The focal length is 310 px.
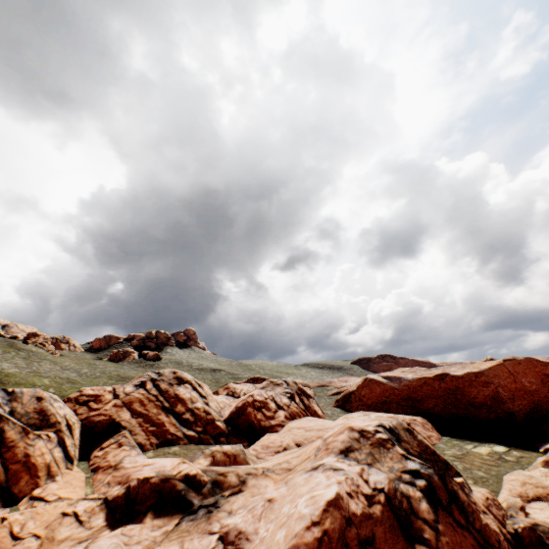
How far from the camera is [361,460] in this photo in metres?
16.6

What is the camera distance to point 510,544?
52.7 feet

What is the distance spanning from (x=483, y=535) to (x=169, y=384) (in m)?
30.2

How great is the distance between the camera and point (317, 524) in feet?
37.3

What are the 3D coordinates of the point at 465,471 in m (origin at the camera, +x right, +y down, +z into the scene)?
(17.41, 18.15, 28.13)

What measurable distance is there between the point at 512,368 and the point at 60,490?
54.6 metres

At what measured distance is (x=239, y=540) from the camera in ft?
46.0

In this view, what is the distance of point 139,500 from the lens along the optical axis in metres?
17.6

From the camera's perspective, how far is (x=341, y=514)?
39.2ft

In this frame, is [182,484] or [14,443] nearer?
[182,484]

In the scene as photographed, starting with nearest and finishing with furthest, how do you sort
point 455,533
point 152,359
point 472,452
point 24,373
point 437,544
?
1. point 437,544
2. point 455,533
3. point 472,452
4. point 24,373
5. point 152,359

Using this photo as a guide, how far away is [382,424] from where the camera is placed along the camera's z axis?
64.0ft

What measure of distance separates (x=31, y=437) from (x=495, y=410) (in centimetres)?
5448

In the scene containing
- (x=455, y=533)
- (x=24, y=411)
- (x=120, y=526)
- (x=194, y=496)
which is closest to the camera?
(x=455, y=533)

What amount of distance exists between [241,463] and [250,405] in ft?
33.9

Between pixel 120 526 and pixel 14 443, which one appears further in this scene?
pixel 14 443

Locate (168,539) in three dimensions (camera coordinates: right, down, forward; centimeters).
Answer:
(-545, 1367, 1534)

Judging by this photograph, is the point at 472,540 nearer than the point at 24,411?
Yes

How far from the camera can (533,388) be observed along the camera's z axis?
4466cm

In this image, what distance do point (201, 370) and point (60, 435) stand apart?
164ft

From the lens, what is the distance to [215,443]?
30926mm

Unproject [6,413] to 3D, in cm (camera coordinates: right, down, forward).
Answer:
(-1935, 1015, 2185)

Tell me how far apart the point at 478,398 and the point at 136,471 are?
45474 millimetres
